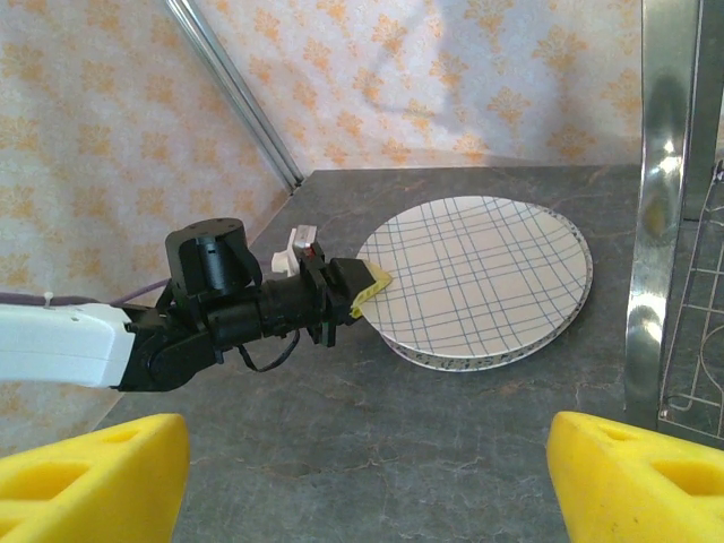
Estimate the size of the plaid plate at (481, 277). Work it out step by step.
Actual span ≈ 22.0 cm
Edges: (384, 290), (592, 274)
Span in the image = sqrt((592 - 384)^2 + (290 - 274)^2) = 209 px
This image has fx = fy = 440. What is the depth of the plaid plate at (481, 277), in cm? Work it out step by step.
Depth = focal length * actual span / span in the image = 440 * 22.0 / 209 = 46.3 cm
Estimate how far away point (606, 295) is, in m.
0.446
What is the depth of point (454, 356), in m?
0.434
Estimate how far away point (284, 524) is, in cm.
42.6
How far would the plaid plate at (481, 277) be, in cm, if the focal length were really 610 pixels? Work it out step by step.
Depth = focal length * actual span / span in the image = 610 * 22.0 / 209 = 64.2 cm
